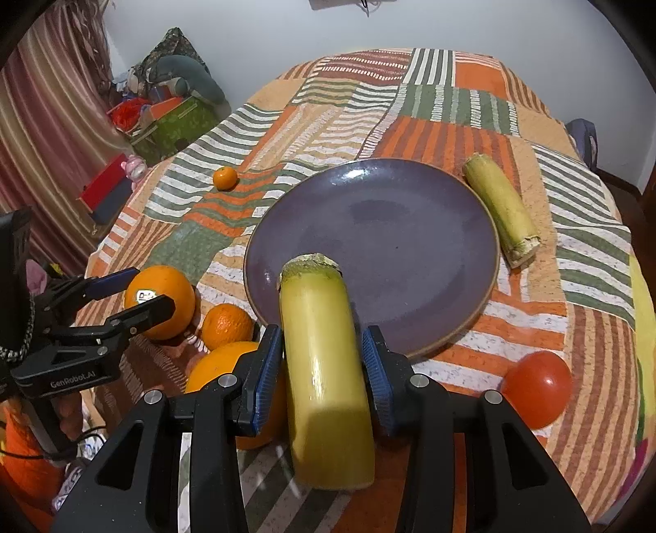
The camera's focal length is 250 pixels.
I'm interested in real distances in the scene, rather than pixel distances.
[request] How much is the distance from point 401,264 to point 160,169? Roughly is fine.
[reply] 16 inches
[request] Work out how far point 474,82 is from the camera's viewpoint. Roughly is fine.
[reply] 13 inches
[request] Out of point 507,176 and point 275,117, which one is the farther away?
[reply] point 275,117
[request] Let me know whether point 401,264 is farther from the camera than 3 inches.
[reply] yes
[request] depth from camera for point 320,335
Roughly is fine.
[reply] 4 inches
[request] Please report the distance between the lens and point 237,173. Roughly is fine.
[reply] 13 inches
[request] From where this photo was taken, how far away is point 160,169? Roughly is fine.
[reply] 14 inches
